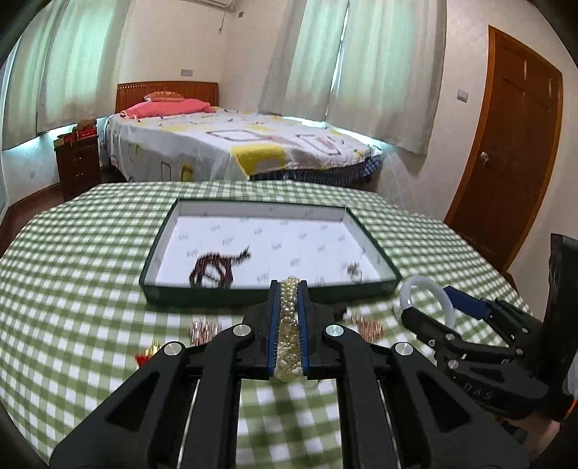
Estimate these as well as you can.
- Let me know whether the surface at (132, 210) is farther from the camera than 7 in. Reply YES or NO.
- YES
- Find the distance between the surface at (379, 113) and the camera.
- 144.0 cm
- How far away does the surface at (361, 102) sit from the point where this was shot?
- 149.7 cm
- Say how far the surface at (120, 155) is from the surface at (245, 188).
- 135.4 cm
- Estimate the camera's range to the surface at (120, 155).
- 119.5 cm
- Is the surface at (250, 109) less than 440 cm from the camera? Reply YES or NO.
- YES
